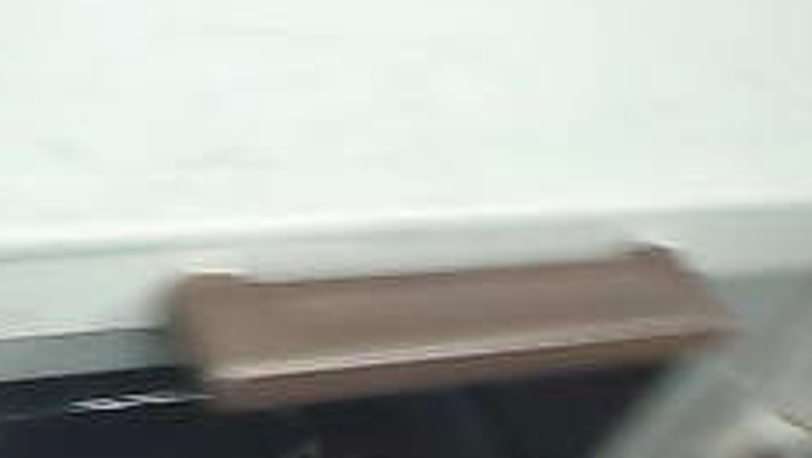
The real-world width of the handle is close to 0.025 metres.
The camera depth at the handle is 0.327 metres.
